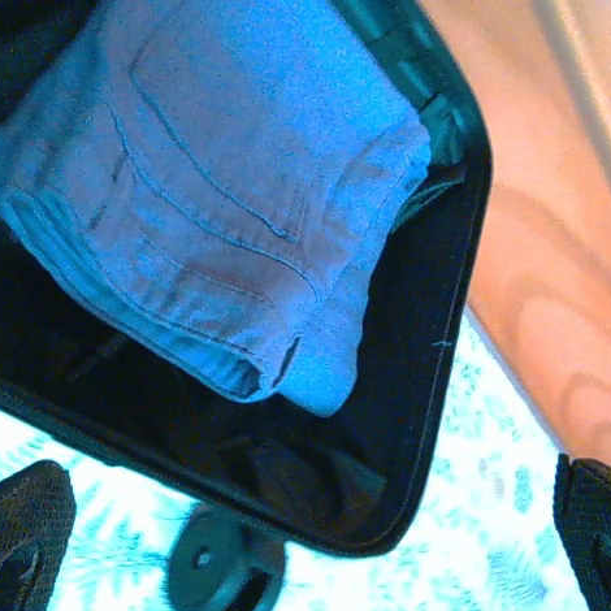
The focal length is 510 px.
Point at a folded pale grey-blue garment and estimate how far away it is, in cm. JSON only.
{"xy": [213, 195], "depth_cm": 27.3}
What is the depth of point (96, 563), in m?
0.267
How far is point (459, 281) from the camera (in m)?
0.344
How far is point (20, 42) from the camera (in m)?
0.262
